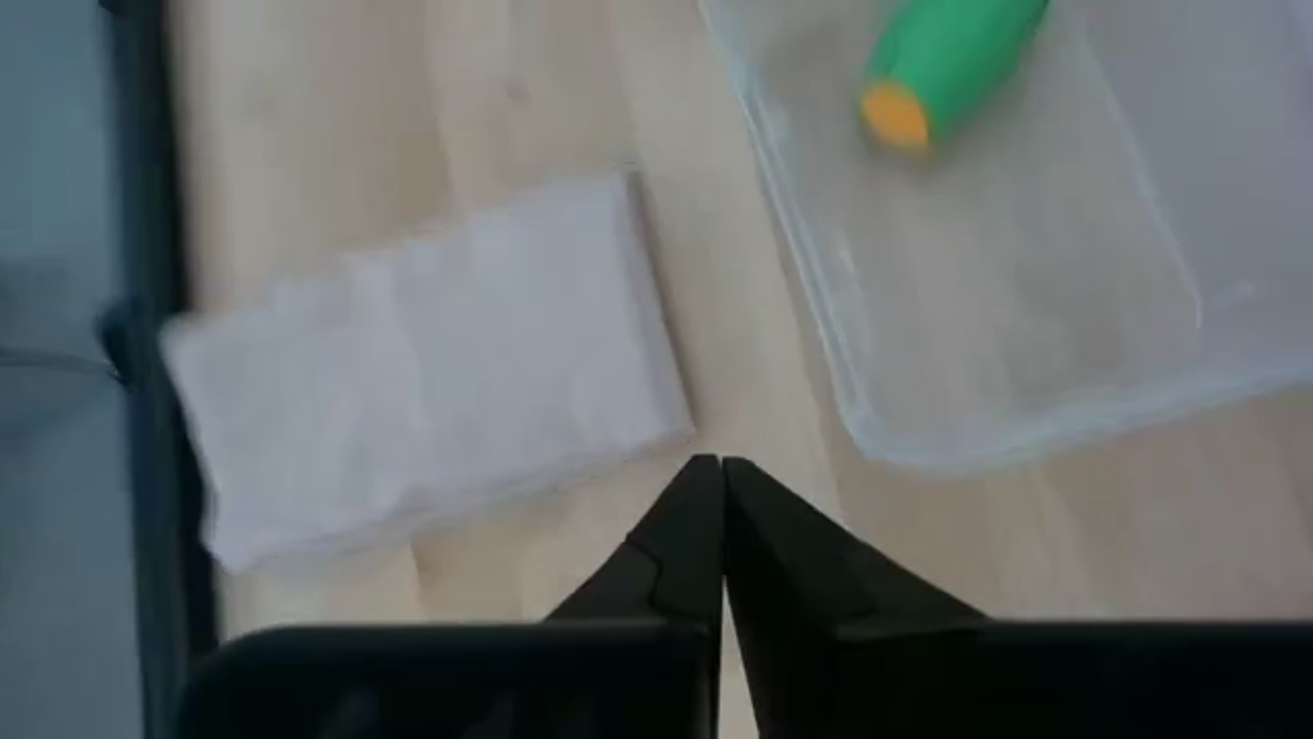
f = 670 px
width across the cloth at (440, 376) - 0.122 m.
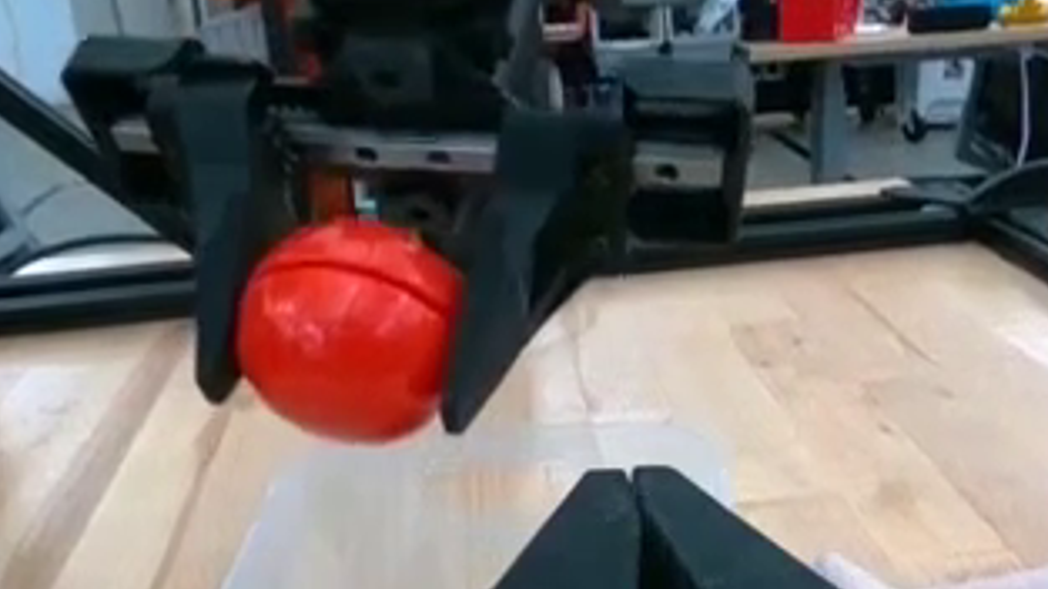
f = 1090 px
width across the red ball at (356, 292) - 0.048 m.
